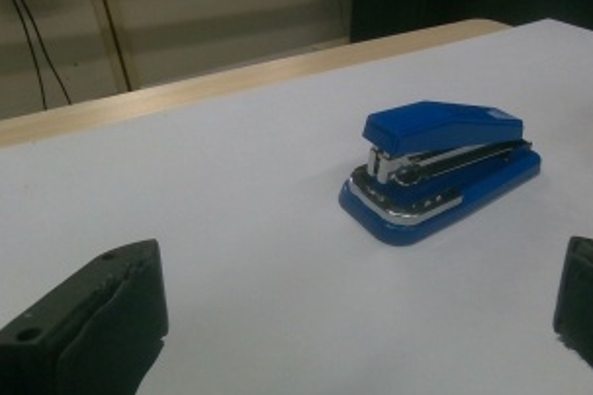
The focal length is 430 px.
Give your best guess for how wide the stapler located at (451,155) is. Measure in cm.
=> 6.9 centimetres.
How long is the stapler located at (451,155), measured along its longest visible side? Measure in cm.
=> 11.6 centimetres.
